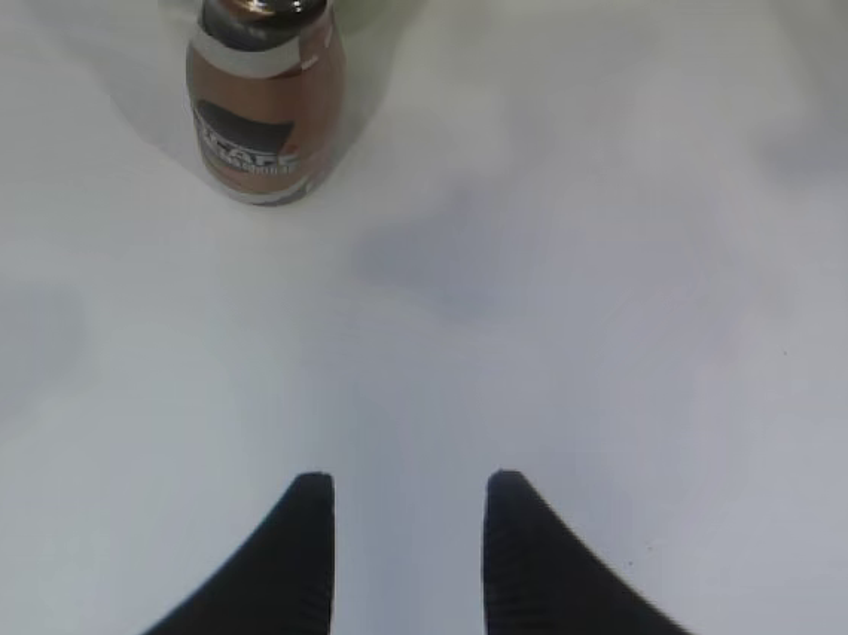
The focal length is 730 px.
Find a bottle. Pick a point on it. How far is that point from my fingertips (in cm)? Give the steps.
Where the fingertips would meet: pixel (410, 525), depth ≈ 12.0 cm
Bottle: pixel (265, 58), depth ≈ 22.5 cm
Ahead = object depth - fingertip depth = 22.5 - 12.0 = 10.5 cm
Right of the fingertips ≈ -4.2 cm
Down from the fingertips ≈ -11.5 cm
Total distance = √(ahead² + right² + down²) = √(10.5² + (-4.2)² + (-11.5)²) = 16.1 cm
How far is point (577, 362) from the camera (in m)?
0.352
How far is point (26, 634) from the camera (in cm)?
29.2
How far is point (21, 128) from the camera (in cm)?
32.1
